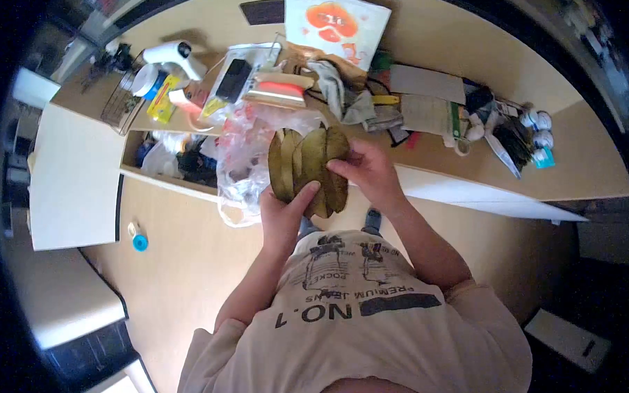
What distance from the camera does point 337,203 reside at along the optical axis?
32.9 cm

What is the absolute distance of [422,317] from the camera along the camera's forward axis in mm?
200

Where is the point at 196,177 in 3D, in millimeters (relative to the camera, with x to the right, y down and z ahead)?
(-436, -63, 704)

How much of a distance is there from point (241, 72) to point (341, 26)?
342 mm

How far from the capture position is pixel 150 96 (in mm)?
570

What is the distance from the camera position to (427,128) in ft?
1.576

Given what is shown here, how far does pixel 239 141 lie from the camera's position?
50.9 cm

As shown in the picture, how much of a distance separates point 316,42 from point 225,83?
298mm

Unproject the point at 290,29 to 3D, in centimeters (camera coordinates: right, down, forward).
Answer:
(-6.1, -38.8, 38.7)

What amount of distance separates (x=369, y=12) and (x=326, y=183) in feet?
1.080

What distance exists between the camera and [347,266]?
1.125 feet

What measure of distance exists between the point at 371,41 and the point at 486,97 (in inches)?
16.79

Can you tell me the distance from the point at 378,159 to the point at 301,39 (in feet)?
1.174

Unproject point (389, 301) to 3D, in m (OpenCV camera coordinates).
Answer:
(0.096, 0.141, 0.247)

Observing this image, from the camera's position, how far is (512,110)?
432 mm

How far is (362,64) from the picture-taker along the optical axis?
0.393m

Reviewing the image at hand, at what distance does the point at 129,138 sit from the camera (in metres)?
0.745
